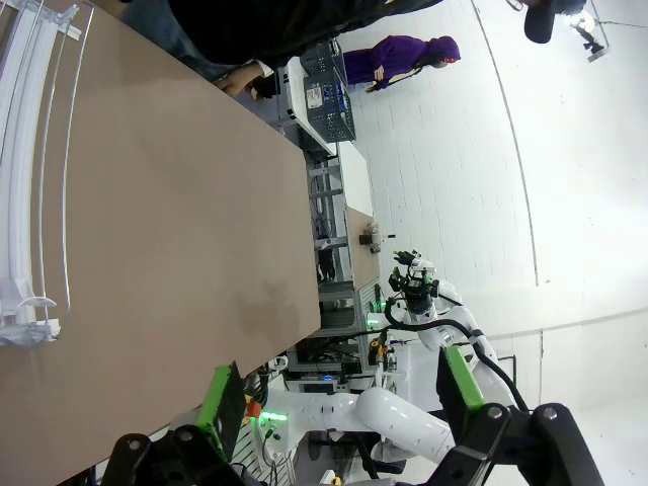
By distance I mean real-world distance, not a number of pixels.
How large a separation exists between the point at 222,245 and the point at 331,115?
108.6 centimetres

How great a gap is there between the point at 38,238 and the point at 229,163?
0.464 meters

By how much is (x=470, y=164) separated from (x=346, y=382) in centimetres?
276.3

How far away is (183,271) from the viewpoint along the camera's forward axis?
55.2 centimetres

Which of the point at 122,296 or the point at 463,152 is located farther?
the point at 463,152

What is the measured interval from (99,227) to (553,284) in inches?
166.68

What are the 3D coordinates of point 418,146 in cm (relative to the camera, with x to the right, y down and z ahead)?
(103.8, -137.6, 412.8)

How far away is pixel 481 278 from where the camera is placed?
3.888 m

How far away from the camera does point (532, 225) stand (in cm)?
367.8

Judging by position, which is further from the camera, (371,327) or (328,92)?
(371,327)

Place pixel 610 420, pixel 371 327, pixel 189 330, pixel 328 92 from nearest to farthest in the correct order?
pixel 189 330 < pixel 328 92 < pixel 371 327 < pixel 610 420

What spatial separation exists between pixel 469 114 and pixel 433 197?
1120 mm

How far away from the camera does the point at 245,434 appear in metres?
0.897

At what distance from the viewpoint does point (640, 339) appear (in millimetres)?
3120

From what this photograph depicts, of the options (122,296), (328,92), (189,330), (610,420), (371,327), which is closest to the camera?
(122,296)

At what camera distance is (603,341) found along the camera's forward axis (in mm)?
3310

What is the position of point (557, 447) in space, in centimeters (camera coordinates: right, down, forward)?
(6.0, 4.9, 7.6)

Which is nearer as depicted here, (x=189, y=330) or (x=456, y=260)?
(x=189, y=330)

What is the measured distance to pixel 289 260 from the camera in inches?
38.95

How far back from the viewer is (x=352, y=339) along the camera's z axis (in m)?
2.833

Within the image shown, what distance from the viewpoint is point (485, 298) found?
3.870 m

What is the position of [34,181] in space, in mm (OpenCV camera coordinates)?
(-317, -86, 294)

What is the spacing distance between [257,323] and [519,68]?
4.542m
